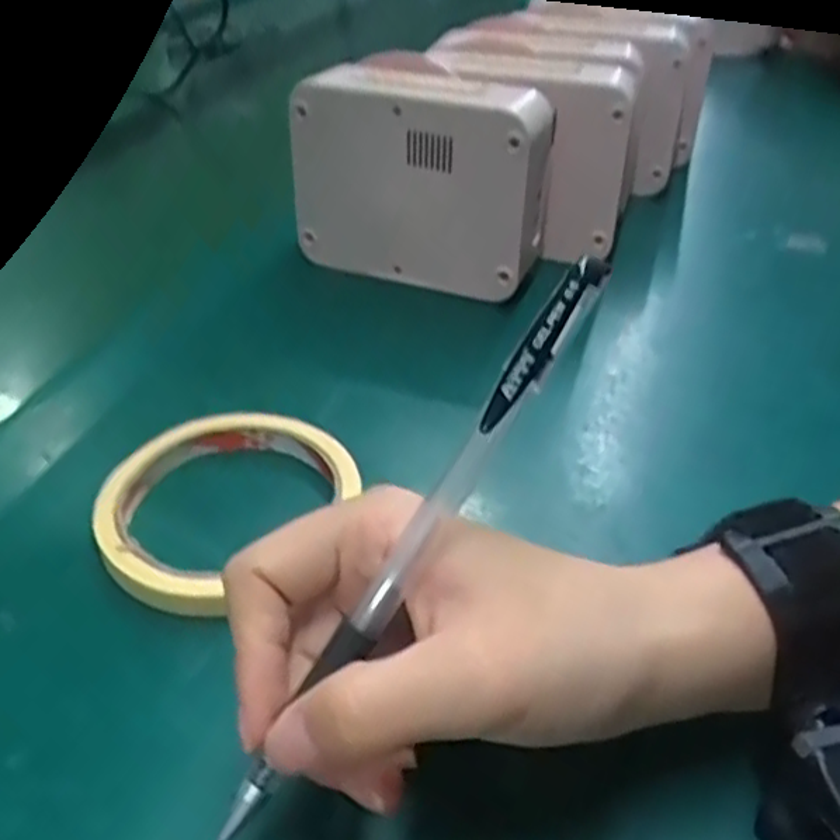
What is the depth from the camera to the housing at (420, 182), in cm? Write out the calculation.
Opposite edges: (293, 179), (546, 179)
True span across the view ~ 13.2 cm
Span in the image = 546 - 293 = 253 px
Focal length ~ 840 px
Distance = focal length * true span / span in the image = 840 * 13.2 / 253 = 43.8 cm
